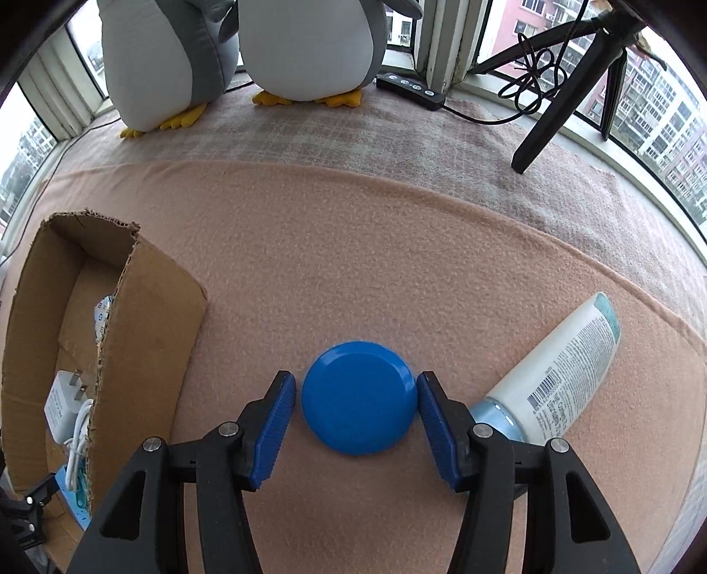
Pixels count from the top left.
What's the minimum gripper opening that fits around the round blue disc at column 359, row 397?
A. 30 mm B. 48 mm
B
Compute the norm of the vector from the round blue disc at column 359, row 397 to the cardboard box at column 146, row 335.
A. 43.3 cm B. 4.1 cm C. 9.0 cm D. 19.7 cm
C
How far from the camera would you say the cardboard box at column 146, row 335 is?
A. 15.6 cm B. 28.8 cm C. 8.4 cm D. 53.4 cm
C
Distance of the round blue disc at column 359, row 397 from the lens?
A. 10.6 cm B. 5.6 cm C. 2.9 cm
A
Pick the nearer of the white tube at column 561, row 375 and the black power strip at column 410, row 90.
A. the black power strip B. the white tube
B
